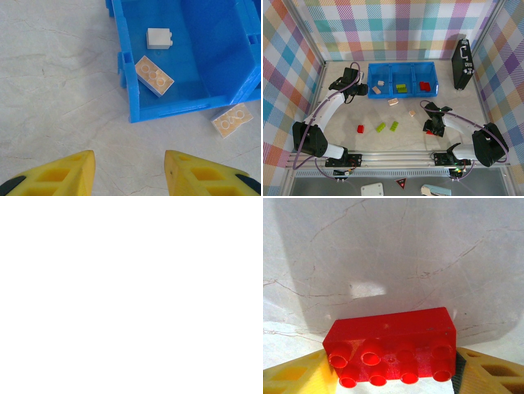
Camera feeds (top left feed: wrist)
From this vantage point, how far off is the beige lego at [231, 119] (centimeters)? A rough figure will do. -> 25 cm
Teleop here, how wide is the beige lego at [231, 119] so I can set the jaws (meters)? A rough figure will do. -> 0.03 m
